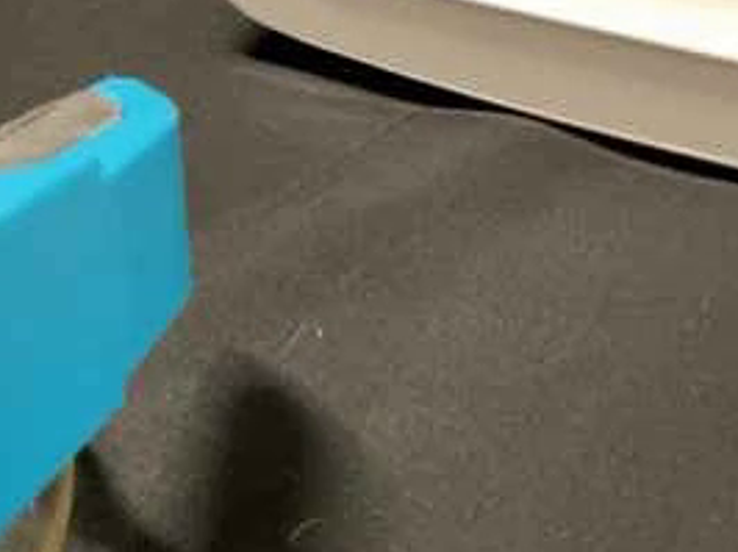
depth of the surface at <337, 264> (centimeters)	24.7
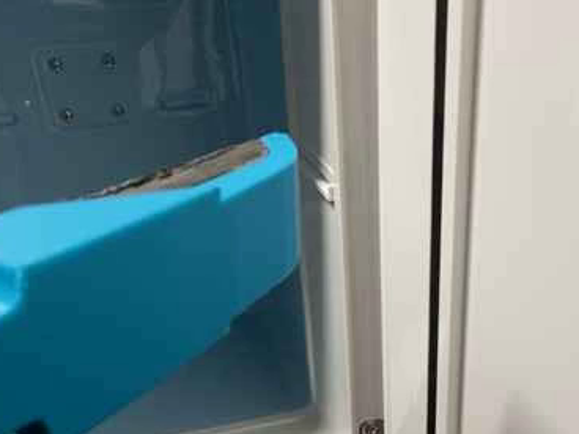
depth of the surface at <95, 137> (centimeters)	44.2
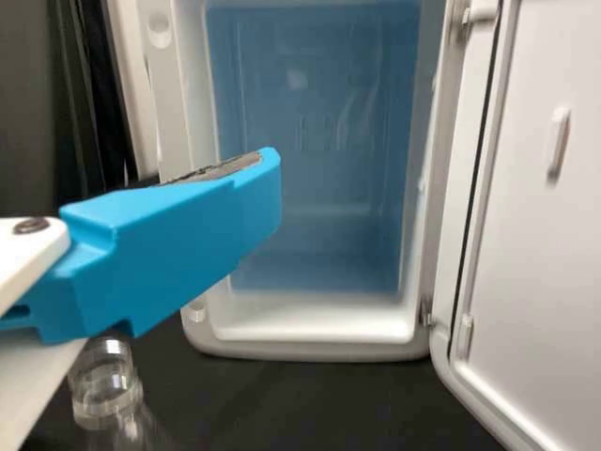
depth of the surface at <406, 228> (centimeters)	44.8
